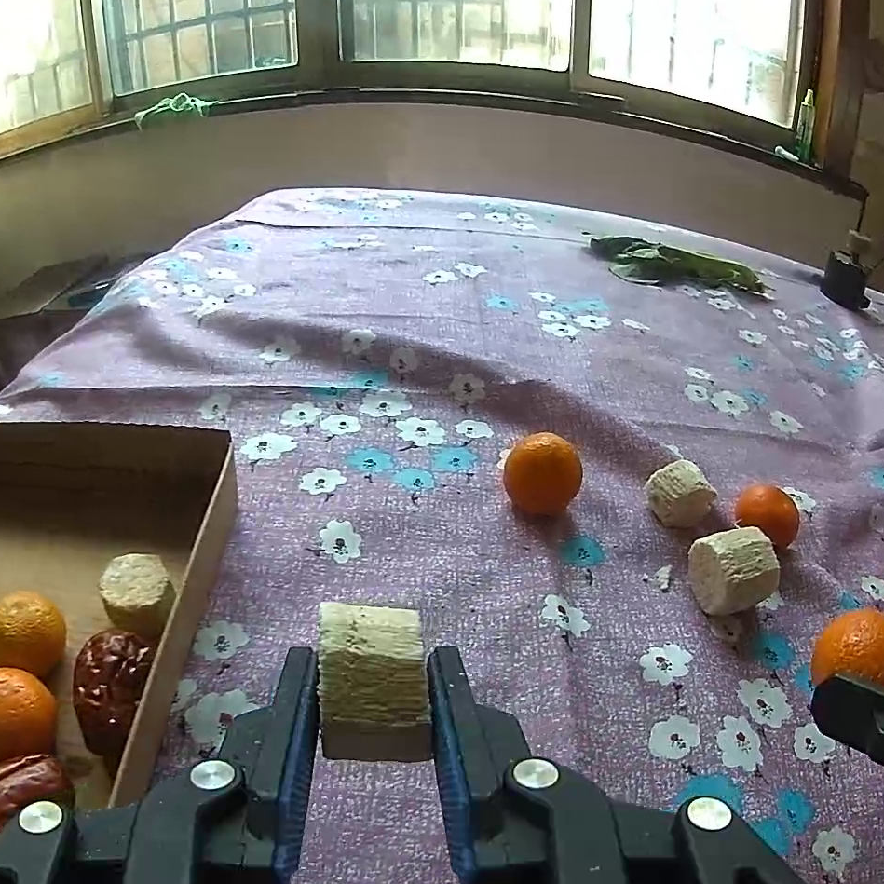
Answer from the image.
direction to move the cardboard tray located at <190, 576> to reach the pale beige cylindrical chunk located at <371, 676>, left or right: right
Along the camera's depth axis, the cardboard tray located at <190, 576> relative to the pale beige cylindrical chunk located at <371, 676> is farther.
